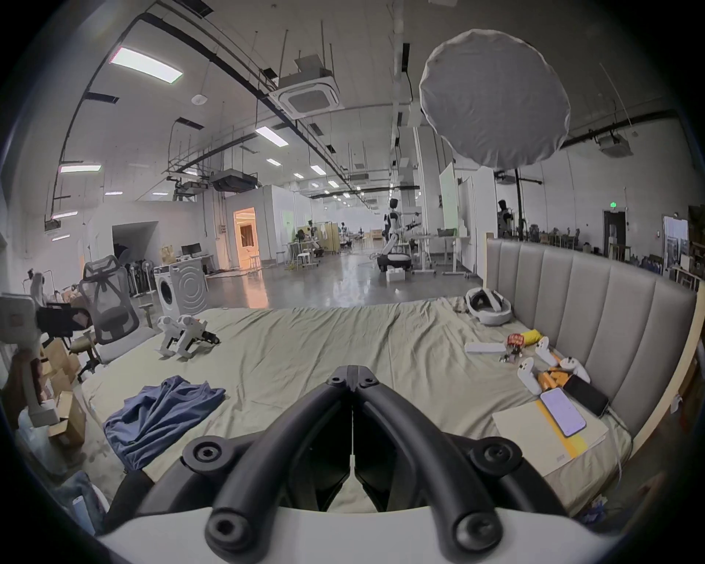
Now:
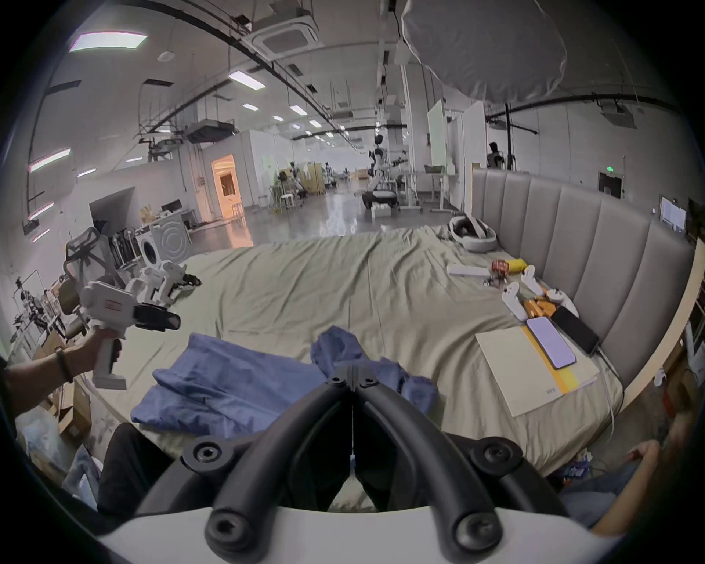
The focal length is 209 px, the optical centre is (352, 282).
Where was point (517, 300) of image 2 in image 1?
[531, 376]
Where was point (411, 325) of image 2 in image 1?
[431, 407]
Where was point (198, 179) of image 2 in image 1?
[219, 226]
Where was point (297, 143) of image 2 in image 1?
[315, 201]
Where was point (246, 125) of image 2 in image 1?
[269, 180]
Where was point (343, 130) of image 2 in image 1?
[359, 191]
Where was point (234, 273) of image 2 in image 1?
[254, 337]
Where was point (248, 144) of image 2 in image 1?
[269, 199]
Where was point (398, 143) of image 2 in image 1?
[411, 204]
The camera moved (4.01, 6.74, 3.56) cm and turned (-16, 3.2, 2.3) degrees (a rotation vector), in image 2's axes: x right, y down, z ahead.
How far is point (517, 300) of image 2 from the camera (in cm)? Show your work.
Match in image 1: (531, 376)
Lens distortion: too large to triangulate
Depth ≈ 44.3 cm
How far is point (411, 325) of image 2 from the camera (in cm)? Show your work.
Match in image 1: (431, 407)
Lens distortion: too large to triangulate
Depth ≈ 47.3 cm
